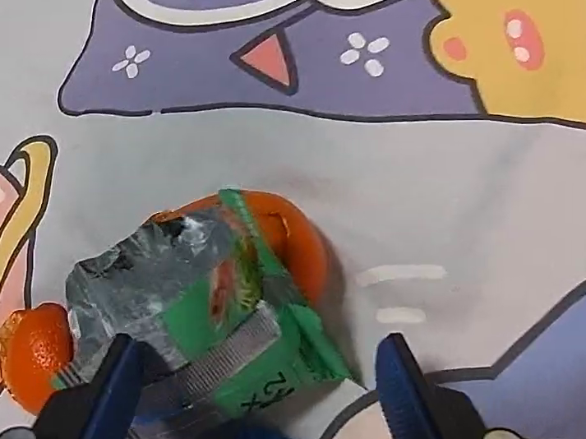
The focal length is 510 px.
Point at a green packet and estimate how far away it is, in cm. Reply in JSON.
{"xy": [198, 286], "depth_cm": 11.6}
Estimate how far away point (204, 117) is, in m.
0.204
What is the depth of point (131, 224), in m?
0.200
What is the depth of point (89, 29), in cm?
25.0
